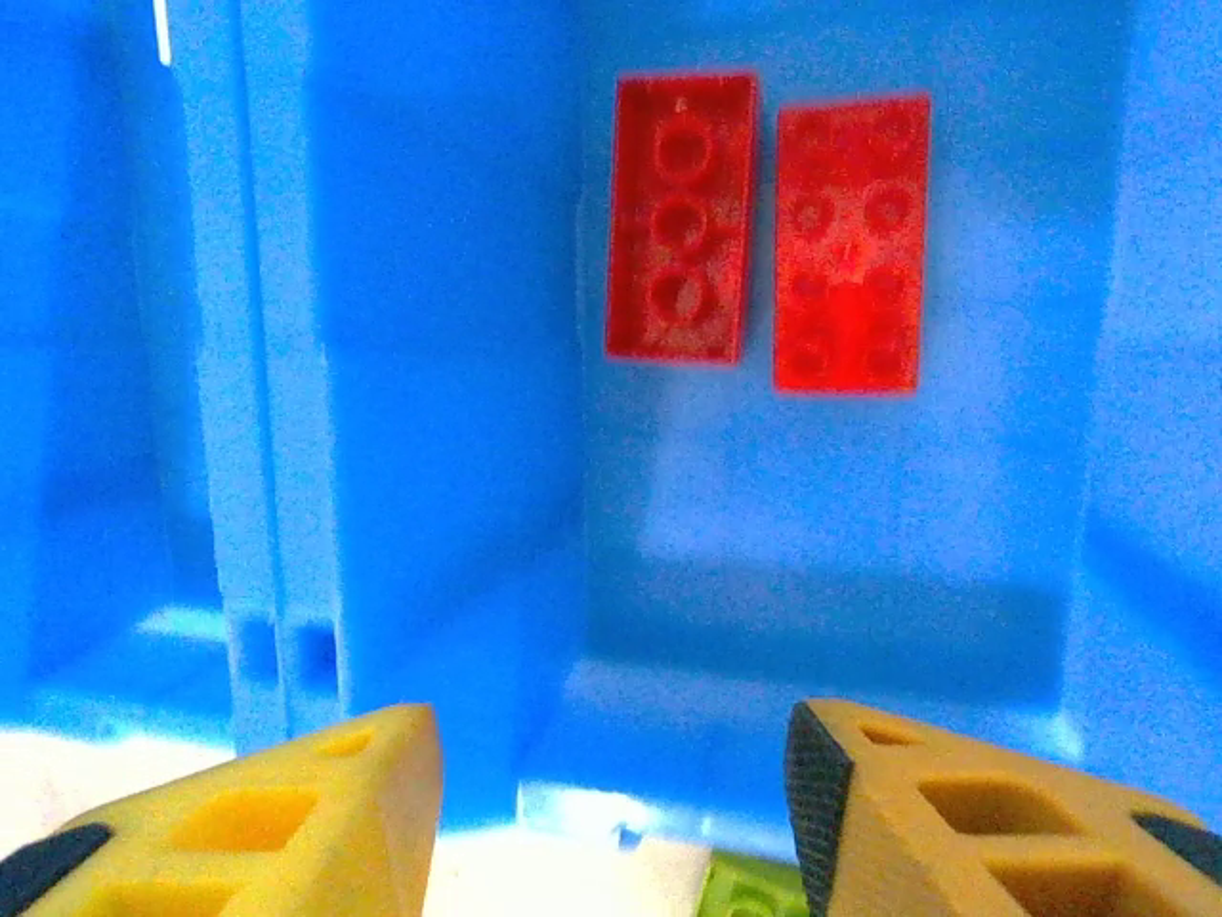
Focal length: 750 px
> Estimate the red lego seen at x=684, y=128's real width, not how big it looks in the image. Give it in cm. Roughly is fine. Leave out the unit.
3
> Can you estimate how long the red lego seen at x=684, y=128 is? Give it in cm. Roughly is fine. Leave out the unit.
6
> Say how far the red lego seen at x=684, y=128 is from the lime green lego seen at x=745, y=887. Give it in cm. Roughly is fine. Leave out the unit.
21
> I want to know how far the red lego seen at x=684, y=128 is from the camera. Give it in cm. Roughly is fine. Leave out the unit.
17
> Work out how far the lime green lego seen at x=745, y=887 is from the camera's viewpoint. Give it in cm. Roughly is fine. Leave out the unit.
21
